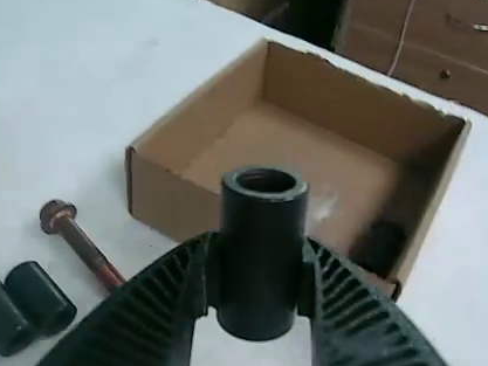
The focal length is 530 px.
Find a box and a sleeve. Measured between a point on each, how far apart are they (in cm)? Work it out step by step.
Box: pixel (176, 185), depth ≈ 27.3 cm
Sleeve: pixel (262, 241), depth ≈ 11.9 cm
Offset across the image ≈ 4.9 cm
Depth offset = 27.3 - 11.9 = 15.4 cm
Straight-line distance = sqrt(offset across the image^2 + depth offset^2) = sqrt(4.9^2 + 15.4^2) = 16.2 cm
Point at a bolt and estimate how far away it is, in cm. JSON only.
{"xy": [83, 241], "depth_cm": 27.4}
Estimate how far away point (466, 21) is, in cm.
102.9
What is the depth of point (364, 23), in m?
1.11
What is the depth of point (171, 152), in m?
0.31
